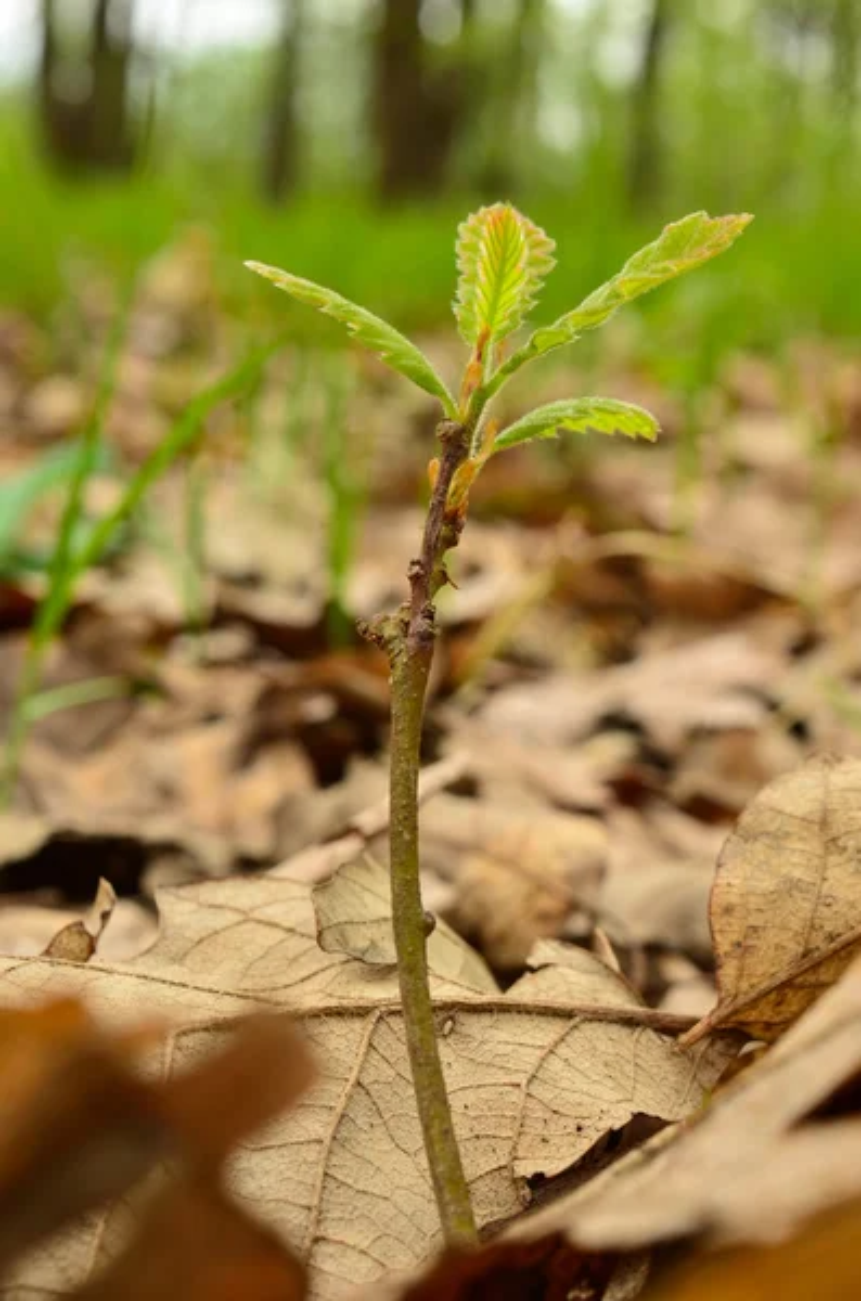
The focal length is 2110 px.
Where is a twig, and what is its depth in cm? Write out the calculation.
Position in the image: (402, 831)
Opposite edges: (441, 428), (447, 1241)
Size in pixels = √((447 − 441)² + (1241 − 428)²) = 813 px
Actual size ≈ 10.0 cm
Distance = focal length × actual size / size in pixels = 2110 × 10.0 / 813 = 26.0 cm
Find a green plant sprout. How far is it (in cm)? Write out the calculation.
Position in the image: (456, 465)
Opposite edges: (447, 1237), (525, 222)
Size in pixels = √((525 − 447)² + (1237 − 222)²) = 1018 px
Actual size ≈ 12.6 cm
Distance = focal length × actual size / size in pixels = 2110 × 12.6 / 1018 = 26.1 cm
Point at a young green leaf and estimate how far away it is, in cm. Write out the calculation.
Position in the image: (634, 282)
Opposite edges: (486, 387), (749, 213)
Size in pixels = √((749 − 486)² + (387 − 213)²) = 315 px
Actual size ≈ 3.8 cm
Distance = focal length × actual size / size in pixels = 2110 × 3.8 / 315 = 25.5 cm
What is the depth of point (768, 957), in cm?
30.4
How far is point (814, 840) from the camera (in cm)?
31.2
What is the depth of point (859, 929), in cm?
30.0
